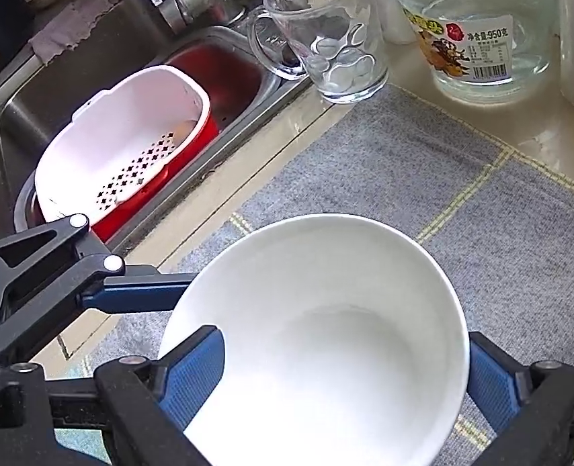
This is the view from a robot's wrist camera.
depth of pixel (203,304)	15.8 centimetres
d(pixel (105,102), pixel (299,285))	46.5 centimetres
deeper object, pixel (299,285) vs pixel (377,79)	pixel (377,79)
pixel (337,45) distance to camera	33.5 centimetres
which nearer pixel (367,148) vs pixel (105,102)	pixel (367,148)
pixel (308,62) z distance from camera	35.3 centimetres
